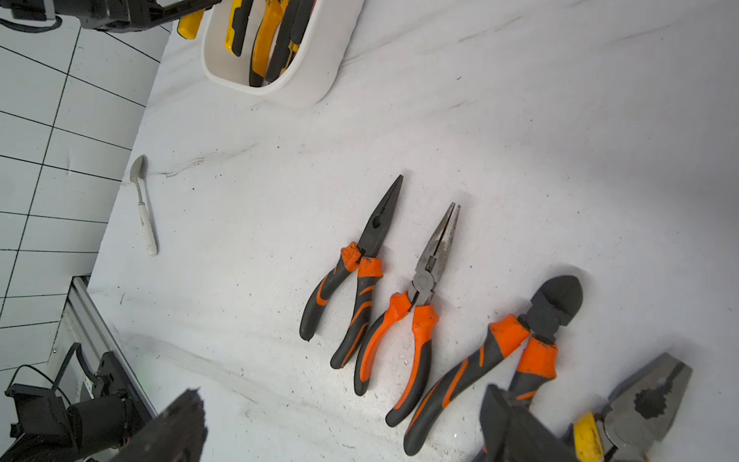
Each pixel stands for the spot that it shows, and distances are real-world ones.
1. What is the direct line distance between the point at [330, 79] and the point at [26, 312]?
about 0.686 m
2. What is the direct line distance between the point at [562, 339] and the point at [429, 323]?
about 0.083 m
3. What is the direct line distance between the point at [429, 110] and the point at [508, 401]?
about 0.233 m
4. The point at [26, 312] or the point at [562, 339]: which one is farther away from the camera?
the point at [26, 312]
